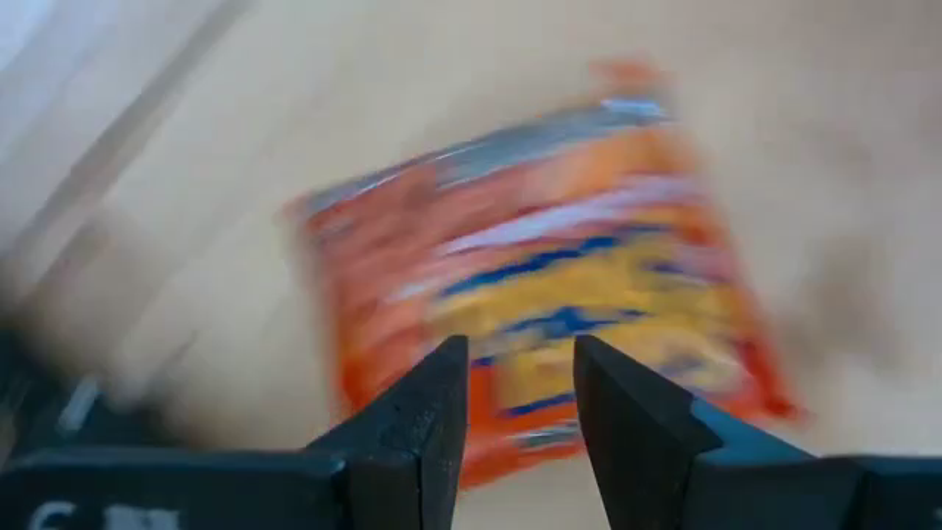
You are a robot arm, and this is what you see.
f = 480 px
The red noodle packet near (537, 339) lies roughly 2.9 centimetres from the fingertips.
